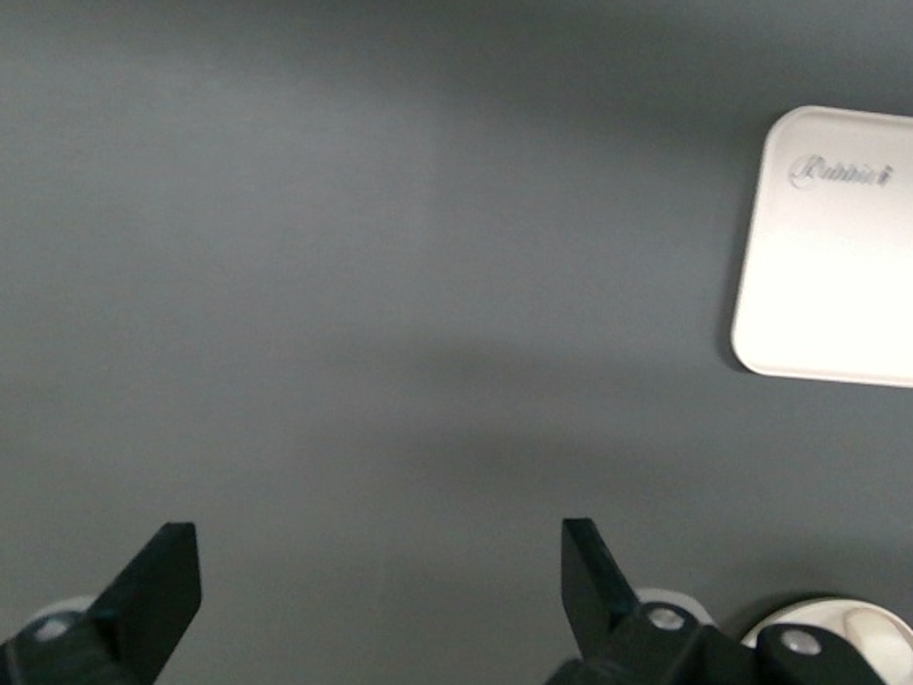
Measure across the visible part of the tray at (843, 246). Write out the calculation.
Real size ≈ 22.7 cm
Opposite edges: (828, 380), (851, 111)
Size in the image = √((851 - 828)² + (380 - 111)²) = 270 px
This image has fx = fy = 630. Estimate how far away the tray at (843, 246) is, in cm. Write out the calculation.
Distance from the camera = focal length × real size / size in the image = 630 × 22.7 / 270 = 53.0 cm
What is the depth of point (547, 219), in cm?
50.7
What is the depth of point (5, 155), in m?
0.474
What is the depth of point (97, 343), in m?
0.503
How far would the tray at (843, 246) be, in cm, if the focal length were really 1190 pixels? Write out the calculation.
Distance from the camera = focal length × real size / size in the image = 1190 × 22.7 / 270 = 100.0 cm
